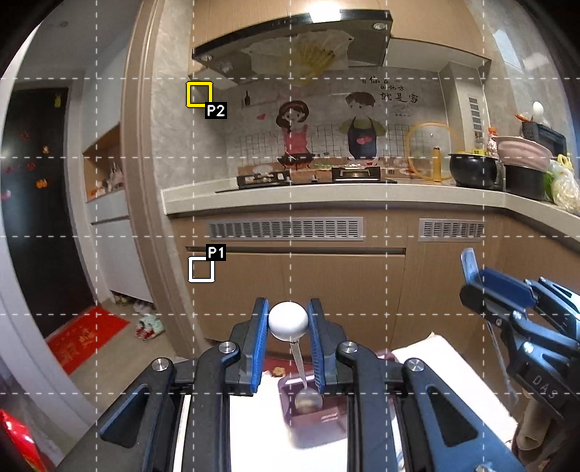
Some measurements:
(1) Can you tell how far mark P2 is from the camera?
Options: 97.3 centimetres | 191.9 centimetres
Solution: 97.3 centimetres
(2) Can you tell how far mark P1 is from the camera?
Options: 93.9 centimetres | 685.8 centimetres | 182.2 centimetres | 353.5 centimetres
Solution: 93.9 centimetres
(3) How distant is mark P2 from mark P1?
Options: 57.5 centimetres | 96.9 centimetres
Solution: 96.9 centimetres
